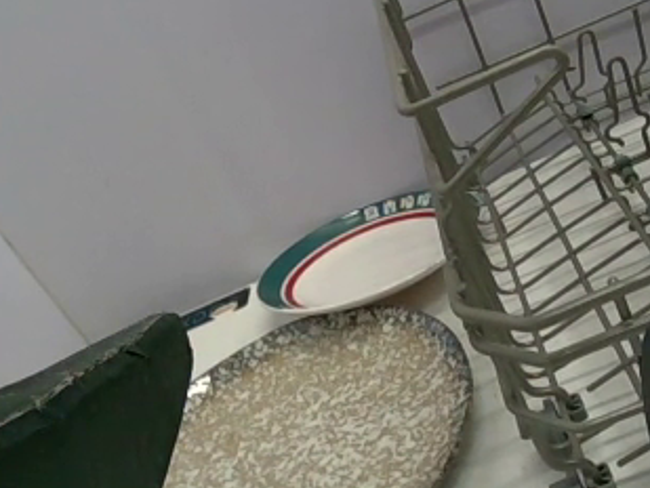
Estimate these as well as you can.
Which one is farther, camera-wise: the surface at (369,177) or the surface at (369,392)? The surface at (369,177)
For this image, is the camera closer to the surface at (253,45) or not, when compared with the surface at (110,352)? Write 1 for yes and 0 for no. 0
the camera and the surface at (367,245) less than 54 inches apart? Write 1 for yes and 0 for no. 1
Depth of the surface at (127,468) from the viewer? 5.0 inches
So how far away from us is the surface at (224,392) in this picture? 25.5 inches
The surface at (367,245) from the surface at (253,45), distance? 7.7 inches
